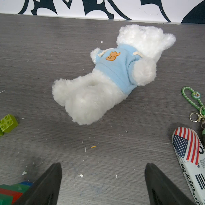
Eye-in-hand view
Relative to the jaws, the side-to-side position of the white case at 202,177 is 18.9 centimetres right.
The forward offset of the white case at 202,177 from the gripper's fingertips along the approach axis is 8.0 centimetres.
